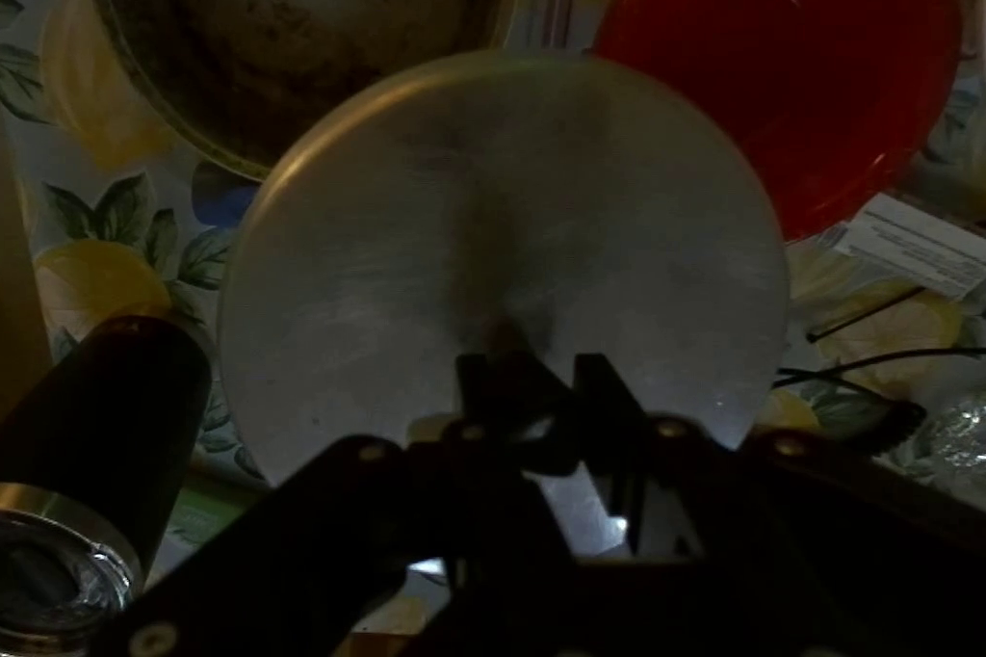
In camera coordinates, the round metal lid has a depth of 163 mm.
